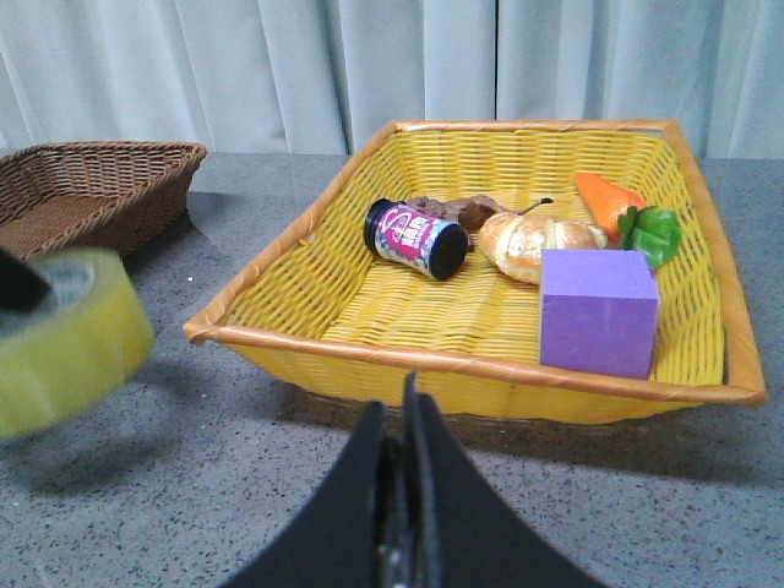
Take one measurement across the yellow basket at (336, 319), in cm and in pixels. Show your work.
True size ≈ 30.0 cm
Edge pixels: (240, 272), (736, 272)
Size in the image = 736 - 240 = 496 px
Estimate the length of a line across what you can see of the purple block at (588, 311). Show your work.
True size ≈ 6.0 cm
Edge pixels: (540, 308), (656, 316)
Size in the image = √((656 - 540)² + (316 - 308)²) = 116 px
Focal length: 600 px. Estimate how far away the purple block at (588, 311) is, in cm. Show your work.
Depth = focal length · true size / size in the image = 600 · 6.0 / 116 = 31.0 cm
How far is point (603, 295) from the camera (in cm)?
32.9
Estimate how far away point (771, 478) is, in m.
0.307
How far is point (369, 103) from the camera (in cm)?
76.7
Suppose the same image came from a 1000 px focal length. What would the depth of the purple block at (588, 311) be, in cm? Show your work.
Depth = focal length · true size / size in the image = 1000 · 6.0 / 116 = 51.7 cm
